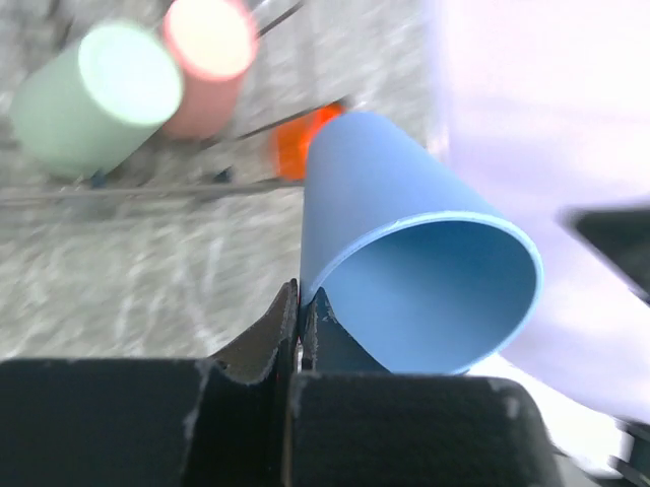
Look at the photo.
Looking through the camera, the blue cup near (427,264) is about 18.9 centimeters away.
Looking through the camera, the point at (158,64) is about 24.7 centimeters away.
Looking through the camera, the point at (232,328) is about 47.3 centimeters away.
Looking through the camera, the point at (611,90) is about 59.6 centimeters away.
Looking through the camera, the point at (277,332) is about 9.6 centimeters away.
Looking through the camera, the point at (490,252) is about 15.2 centimeters away.
